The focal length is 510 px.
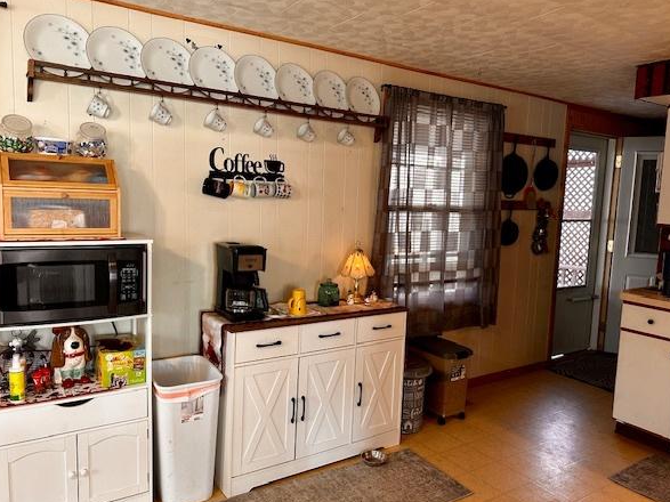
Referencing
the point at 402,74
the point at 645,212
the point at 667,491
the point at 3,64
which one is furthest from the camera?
the point at 645,212

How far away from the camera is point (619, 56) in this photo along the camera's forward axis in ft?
9.94

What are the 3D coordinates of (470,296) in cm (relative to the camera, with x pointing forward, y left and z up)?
(400, -107, -35)

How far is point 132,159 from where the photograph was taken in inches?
102

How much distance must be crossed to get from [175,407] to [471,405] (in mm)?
2312

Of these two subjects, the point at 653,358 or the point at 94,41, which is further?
the point at 653,358

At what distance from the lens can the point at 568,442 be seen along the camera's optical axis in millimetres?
3313

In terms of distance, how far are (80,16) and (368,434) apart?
8.80 feet

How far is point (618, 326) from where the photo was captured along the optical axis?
507 centimetres

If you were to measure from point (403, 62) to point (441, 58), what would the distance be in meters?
0.25

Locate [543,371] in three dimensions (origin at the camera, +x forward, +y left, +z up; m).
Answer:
(4.65, -1.91, -1.10)

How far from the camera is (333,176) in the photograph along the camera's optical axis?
3.27 metres

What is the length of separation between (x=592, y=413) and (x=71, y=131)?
388 cm

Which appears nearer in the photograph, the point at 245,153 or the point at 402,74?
the point at 245,153

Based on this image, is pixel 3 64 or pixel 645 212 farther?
pixel 645 212

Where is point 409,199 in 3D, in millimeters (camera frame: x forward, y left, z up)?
(3489, -508, 356)

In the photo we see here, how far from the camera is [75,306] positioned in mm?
2168

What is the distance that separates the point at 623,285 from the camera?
4.94m

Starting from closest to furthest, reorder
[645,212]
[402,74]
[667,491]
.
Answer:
1. [667,491]
2. [402,74]
3. [645,212]

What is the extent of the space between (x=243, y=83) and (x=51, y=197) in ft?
4.03

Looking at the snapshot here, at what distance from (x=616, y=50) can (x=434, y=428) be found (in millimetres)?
2579

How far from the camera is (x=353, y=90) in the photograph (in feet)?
10.7

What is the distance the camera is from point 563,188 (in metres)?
4.58
